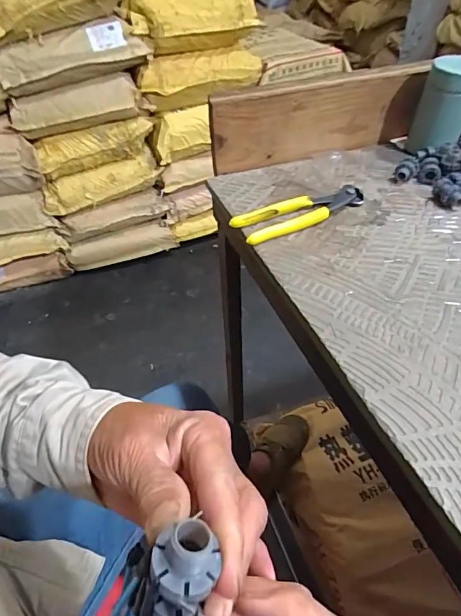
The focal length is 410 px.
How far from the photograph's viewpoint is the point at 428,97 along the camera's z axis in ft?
1.780

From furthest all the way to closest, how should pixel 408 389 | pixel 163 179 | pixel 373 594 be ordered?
pixel 163 179, pixel 373 594, pixel 408 389

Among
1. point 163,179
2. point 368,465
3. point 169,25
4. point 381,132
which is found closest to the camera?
point 381,132

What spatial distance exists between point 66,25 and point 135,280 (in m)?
0.788

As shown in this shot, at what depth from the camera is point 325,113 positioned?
54.6 centimetres

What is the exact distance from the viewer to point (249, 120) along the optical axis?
0.517m

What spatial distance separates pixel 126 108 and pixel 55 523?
1227 mm

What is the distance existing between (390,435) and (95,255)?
1411 mm

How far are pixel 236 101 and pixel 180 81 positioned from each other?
0.994 metres

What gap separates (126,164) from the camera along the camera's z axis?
1408mm

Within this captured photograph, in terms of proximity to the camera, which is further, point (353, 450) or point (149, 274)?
point (149, 274)

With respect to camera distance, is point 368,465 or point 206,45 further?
point 206,45

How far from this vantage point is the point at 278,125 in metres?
0.535

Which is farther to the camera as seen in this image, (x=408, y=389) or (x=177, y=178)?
(x=177, y=178)

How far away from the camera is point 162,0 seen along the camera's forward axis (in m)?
1.243

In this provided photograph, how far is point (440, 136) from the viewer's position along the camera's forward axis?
562 millimetres

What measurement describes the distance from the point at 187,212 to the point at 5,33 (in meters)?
0.757

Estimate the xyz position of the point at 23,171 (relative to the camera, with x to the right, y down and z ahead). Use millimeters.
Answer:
(-655, -429, 1277)

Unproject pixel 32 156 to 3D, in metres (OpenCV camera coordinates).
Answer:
(-0.618, -0.474, 1.267)

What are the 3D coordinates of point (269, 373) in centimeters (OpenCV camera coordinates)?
(11.8, 19.9, 124.7)

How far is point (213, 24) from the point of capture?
1.271m

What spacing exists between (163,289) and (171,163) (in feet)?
1.483

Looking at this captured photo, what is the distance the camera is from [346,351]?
334 mm
